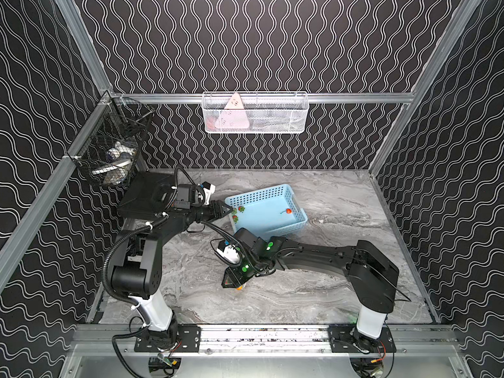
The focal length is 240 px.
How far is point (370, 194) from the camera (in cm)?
112.5
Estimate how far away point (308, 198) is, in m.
1.114
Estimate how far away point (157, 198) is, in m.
1.044
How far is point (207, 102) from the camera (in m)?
0.942
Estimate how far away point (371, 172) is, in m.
1.245
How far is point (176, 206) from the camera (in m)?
0.765
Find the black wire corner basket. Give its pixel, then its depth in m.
(114, 135), 1.025 m
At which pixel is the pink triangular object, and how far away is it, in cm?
(233, 115), 87.4 cm
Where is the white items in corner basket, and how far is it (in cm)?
(120, 156), 88.4 cm
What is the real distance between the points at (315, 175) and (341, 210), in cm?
22.7
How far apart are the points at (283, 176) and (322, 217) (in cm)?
28.4
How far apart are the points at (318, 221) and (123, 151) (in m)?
0.836
